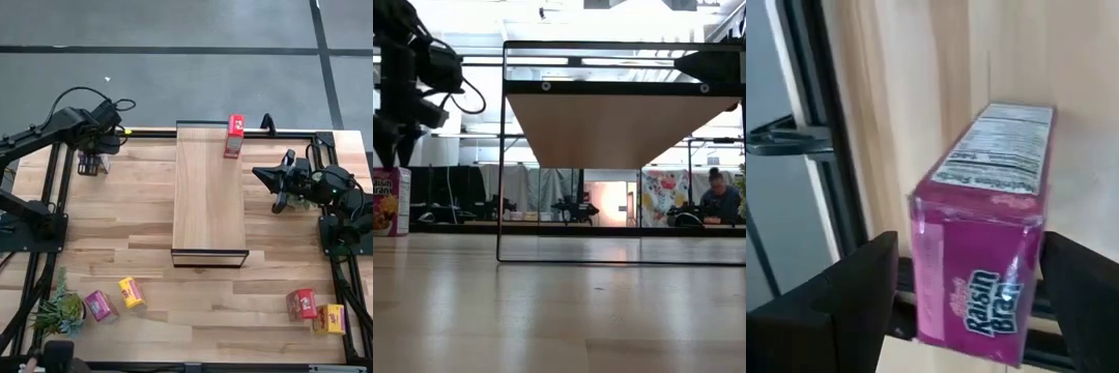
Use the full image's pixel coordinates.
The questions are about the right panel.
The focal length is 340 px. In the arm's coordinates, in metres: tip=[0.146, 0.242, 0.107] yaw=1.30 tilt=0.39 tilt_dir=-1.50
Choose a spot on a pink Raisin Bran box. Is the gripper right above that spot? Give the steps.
Pink Raisin Bran box: pixel (984, 244)
Where the gripper would land: (973, 247)
Offset right in the image ≈ 0.007 m
Offset up in the image ≈ 0.012 m
Image right, in the arm's axes = (cos(yaw), sin(yaw)) = (cos(1.30), sin(1.30)) = (0.267, 0.964)
Image up, in the arm's axes = (-sin(yaw), cos(yaw)) = (-0.964, 0.267)
Move = offset right × image right + offset up × image up = 0.007 × (0.267, 0.964) + 0.012 × (-0.964, 0.267) = (-0.010, 0.010) m
Goal = tip + move = (0.146, 0.242) + (-0.010, 0.010) = (0.136, 0.252) m
Distance to move = √((-0.010)² + 0.010²) = 0.014 m
Lined up (within 0.02 m)? 0.014 < 0.02, so yes
